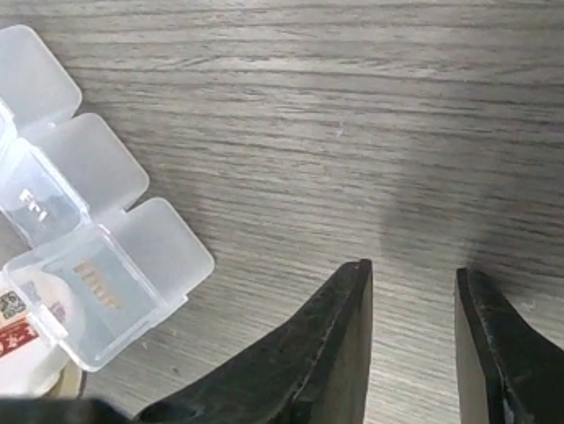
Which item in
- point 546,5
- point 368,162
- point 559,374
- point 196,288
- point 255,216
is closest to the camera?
point 559,374

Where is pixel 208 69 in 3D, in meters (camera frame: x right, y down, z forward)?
(-0.016, -0.032, 0.167)

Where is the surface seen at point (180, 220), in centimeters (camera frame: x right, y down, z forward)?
(-2.7, 0.2, 20.4)

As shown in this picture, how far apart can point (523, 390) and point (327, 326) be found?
36mm

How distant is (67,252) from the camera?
0.186 metres

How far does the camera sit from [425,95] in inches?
5.12

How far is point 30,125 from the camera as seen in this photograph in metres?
0.192

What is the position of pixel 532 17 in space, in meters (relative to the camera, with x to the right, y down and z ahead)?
(0.040, -0.031, 0.108)

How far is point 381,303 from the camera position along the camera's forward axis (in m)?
0.169

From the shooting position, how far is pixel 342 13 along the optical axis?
0.439ft

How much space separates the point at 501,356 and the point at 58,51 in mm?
155

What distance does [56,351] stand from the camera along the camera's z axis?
18.8 cm

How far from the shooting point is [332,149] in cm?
15.4

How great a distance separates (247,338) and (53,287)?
0.200 feet

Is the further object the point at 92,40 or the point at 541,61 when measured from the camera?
the point at 92,40

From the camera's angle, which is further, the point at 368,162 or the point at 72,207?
the point at 72,207

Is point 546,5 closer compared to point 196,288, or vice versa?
point 546,5

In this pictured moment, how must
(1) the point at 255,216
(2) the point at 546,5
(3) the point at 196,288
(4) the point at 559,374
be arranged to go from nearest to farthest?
(4) the point at 559,374, (2) the point at 546,5, (1) the point at 255,216, (3) the point at 196,288

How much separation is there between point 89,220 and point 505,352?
0.128m

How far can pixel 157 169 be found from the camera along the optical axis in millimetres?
200

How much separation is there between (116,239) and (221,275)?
0.032 metres

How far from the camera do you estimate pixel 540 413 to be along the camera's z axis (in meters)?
0.069

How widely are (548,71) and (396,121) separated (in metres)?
0.035
